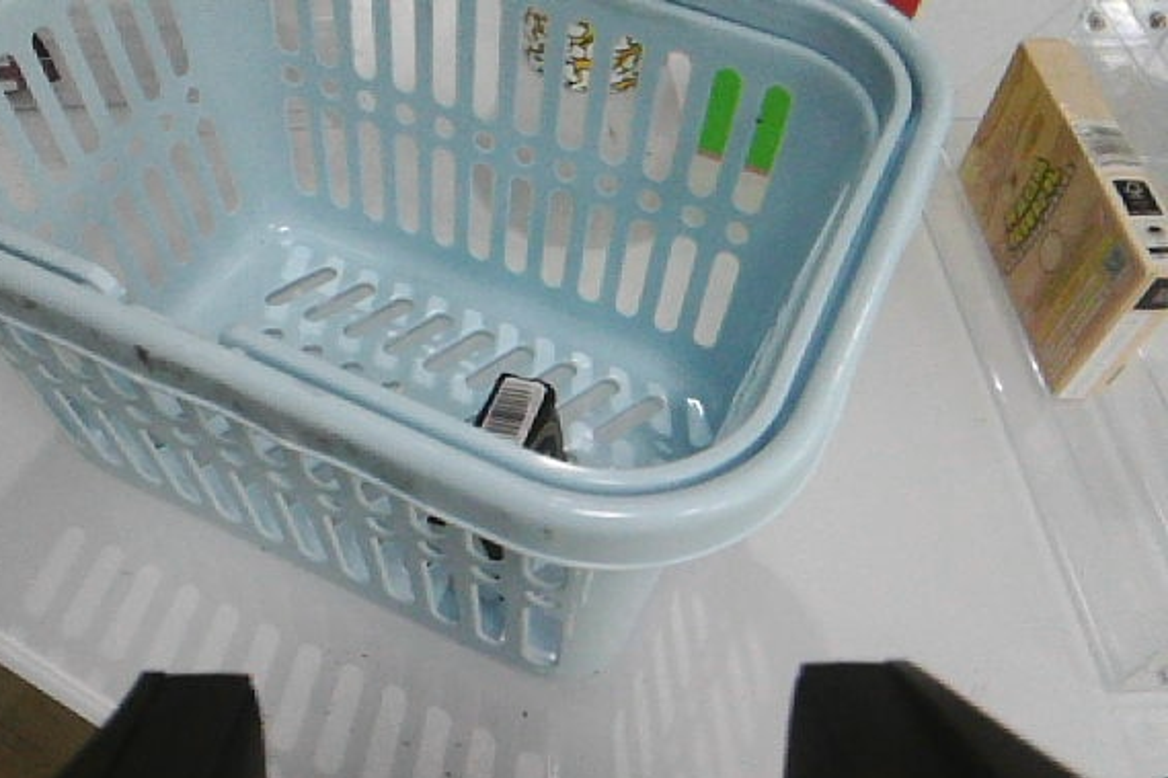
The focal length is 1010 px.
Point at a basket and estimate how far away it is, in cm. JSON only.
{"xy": [261, 235], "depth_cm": 50.8}
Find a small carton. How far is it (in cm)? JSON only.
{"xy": [1066, 200], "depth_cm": 45.4}
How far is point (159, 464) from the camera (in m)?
0.390
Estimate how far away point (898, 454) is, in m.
0.458
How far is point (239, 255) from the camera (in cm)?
50.0
